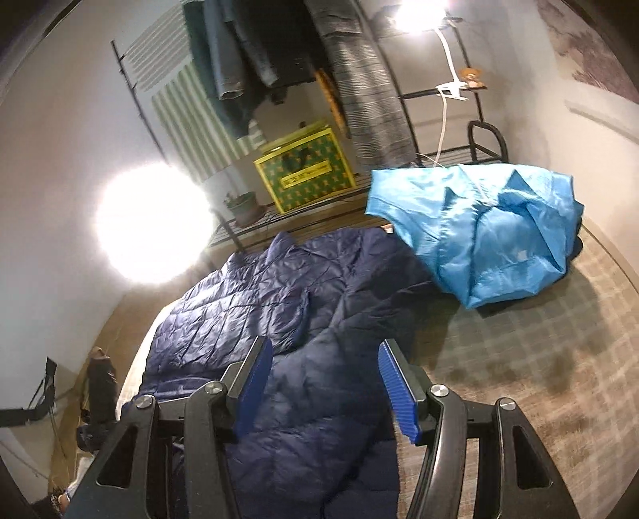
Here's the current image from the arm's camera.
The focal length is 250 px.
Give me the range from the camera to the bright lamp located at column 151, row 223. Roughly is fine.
~63 centimeters
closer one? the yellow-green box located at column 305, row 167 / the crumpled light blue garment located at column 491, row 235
The crumpled light blue garment
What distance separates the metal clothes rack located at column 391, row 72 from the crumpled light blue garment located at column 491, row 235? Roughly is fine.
~82 centimeters
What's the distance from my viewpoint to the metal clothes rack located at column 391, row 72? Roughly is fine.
~66 centimeters
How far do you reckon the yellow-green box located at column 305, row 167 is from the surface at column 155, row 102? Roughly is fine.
~79 centimeters
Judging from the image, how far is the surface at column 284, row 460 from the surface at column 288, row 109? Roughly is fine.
~120 centimeters
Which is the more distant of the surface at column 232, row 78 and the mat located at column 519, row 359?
The surface at column 232, row 78
